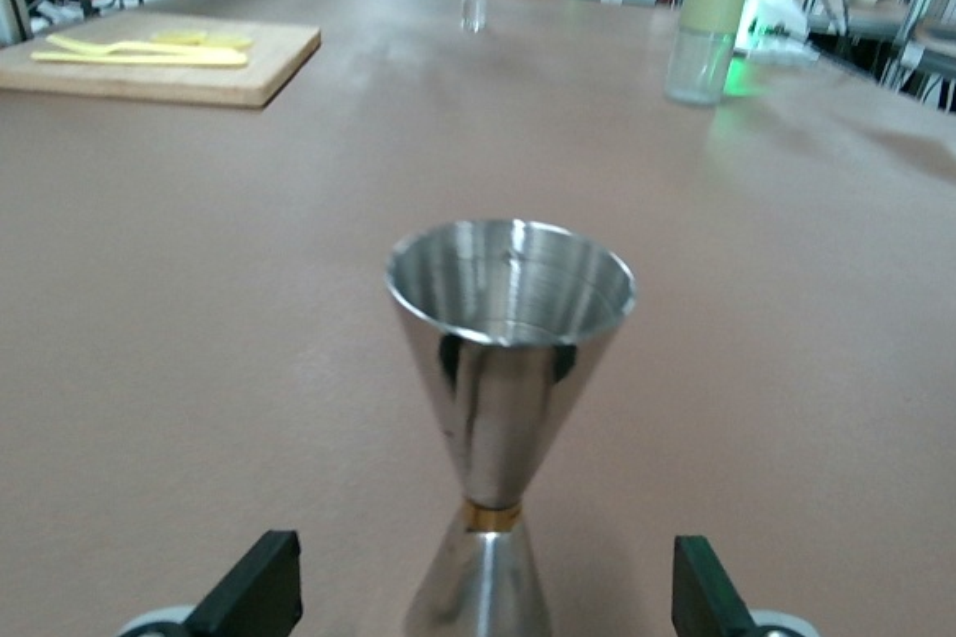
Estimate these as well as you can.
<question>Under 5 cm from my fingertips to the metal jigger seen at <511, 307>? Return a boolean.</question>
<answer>False</answer>
